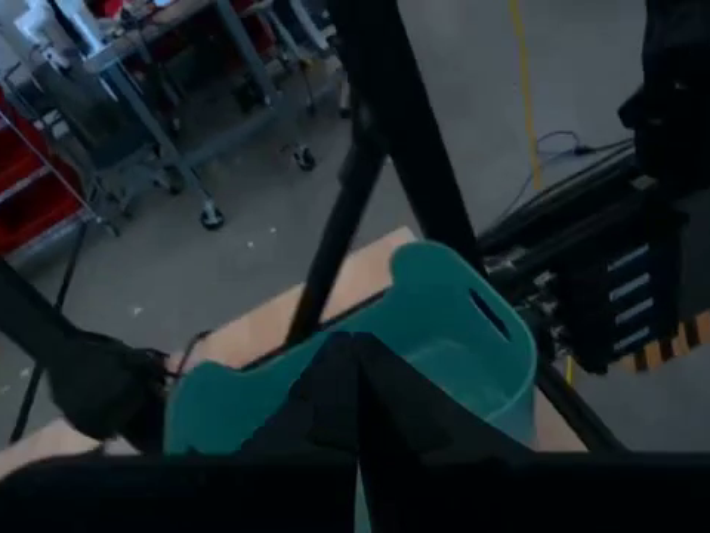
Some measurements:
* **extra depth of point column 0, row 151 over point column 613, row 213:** 223.3 cm
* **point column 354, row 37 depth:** 31.4 cm
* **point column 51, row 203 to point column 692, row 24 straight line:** 342.6 cm
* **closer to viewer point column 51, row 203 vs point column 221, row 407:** point column 221, row 407
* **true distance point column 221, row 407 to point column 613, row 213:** 42.4 cm
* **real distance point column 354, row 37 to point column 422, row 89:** 6.3 cm
